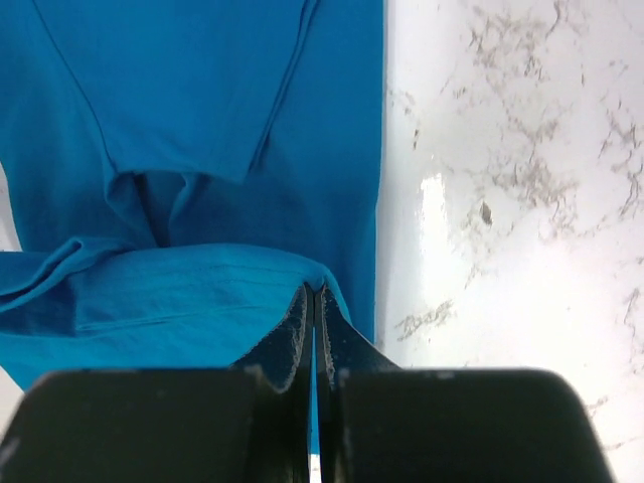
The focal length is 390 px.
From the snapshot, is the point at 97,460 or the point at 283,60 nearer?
the point at 97,460

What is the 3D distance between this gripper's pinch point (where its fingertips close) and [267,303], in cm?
3.2

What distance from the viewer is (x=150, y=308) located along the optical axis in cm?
18.6

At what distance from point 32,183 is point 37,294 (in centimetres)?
7.9

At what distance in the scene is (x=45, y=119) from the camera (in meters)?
0.221

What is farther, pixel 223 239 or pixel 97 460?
pixel 223 239

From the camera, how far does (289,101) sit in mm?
202

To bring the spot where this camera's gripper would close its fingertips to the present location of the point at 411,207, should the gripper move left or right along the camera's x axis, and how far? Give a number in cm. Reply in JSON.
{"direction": "right", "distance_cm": 5.1}

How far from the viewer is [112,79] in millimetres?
208

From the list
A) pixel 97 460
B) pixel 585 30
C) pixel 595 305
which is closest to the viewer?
pixel 97 460

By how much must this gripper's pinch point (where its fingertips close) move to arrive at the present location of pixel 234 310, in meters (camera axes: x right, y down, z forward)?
(-0.037, 0.010, 0.031)

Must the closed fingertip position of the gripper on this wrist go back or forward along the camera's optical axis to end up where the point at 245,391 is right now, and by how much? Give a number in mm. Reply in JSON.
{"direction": "back", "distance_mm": 115}

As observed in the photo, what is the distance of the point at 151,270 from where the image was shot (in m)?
0.188

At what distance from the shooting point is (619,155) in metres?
0.191

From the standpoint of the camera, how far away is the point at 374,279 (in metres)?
0.223

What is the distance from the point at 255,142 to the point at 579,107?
16.0 cm

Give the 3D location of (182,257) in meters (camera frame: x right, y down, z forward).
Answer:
(-0.064, 0.007, 0.183)

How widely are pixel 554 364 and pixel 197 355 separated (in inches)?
8.02

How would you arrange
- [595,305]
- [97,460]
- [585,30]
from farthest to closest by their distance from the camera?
[595,305] → [585,30] → [97,460]

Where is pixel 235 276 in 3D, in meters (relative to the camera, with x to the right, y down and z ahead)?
(-0.037, 0.015, 0.172)

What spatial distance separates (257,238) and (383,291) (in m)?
0.080

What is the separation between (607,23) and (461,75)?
2.53 inches

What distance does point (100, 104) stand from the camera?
0.689 feet

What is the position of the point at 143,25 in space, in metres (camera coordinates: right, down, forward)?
(-0.091, -0.111, 0.200)

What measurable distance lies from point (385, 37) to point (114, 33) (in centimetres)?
14.1

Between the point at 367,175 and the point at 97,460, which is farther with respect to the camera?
the point at 367,175

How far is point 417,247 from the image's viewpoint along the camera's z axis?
0.220 meters
